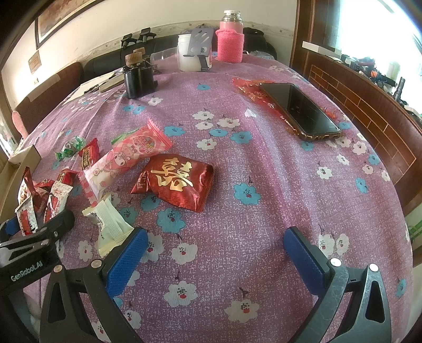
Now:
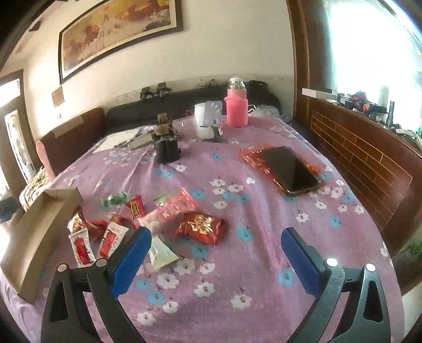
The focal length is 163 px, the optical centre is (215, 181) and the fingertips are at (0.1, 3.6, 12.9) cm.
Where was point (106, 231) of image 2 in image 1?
[50, 195]
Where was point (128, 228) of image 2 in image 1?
[72, 187]
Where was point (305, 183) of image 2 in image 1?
[323, 127]
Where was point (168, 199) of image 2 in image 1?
[127, 136]
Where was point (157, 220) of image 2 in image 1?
[106, 171]
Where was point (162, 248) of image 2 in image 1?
[112, 218]
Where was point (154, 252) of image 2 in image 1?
[101, 226]
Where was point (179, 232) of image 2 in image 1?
[137, 189]
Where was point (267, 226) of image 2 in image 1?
[280, 180]
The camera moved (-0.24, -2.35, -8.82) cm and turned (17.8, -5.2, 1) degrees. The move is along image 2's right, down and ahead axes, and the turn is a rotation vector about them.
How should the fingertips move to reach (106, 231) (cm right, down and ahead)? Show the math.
In image 1: (50, 195)
Lens distortion: too large to triangulate
Depth by eye ≈ 20.0 cm
Right of the camera ≈ -16.5 cm
Down from the camera ≈ 7.5 cm
Offset = (right, down, depth) - fingertips = (-16.5, 7.5, 20.0) - (0.1, 3.6, 12.9) = (-16.6, 3.9, 7.1) cm
If I closed now, would that point be between the fingertips? no
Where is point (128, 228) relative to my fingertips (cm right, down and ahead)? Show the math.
In image 1: (72, 187)
Lens distortion: too large to triangulate
Depth by eye ≈ 21.0 cm
Right of the camera ≈ -12.9 cm
Down from the camera ≈ 6.9 cm
Offset = (right, down, depth) - fingertips = (-12.9, 6.9, 21.0) - (0.1, 3.6, 12.9) = (-13.0, 3.3, 8.1) cm
If I closed now, would that point be between the fingertips? no
